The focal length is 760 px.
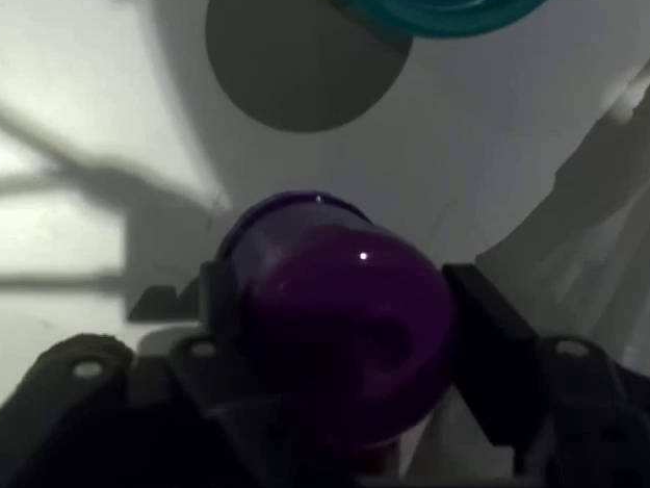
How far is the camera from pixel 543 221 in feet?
0.734

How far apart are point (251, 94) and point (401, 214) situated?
53mm

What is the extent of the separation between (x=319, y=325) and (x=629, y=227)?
0.109 metres

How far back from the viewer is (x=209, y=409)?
0.103 meters

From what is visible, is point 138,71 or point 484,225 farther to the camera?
point 484,225

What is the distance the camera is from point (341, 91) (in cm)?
20.2

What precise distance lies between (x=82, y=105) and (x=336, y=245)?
82 millimetres

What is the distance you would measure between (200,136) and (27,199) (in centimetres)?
4.8

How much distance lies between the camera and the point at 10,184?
0.615 ft

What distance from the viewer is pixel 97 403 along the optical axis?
0.351ft

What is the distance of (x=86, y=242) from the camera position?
0.642ft

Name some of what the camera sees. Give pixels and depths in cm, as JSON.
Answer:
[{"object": "purple cup", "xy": [357, 315], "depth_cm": 15.0}]

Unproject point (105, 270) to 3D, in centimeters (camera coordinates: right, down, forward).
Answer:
(-5.9, 0.7, 19.9)

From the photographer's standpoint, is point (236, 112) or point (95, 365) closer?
point (95, 365)

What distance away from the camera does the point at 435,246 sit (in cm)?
21.9

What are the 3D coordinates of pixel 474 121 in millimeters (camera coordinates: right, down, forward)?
(39, -33, 213)

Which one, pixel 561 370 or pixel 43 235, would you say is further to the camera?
pixel 43 235

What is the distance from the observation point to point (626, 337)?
0.195m
